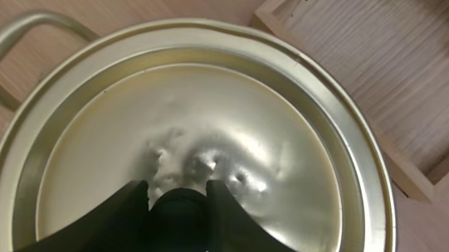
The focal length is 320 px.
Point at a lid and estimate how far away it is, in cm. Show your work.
Pixel: (169, 104)
Edges: (8, 129), (386, 176)
Size in the image = √((386 − 8)² + (176 − 129)²) = 381 px
Actual size ≈ 16.4 cm
Depth = focal length × actual size ÷ size in the image = 320 × 16.4 ÷ 381 = 13.8 cm
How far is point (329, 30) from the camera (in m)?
0.218
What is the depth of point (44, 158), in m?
0.147
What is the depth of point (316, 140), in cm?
14.2
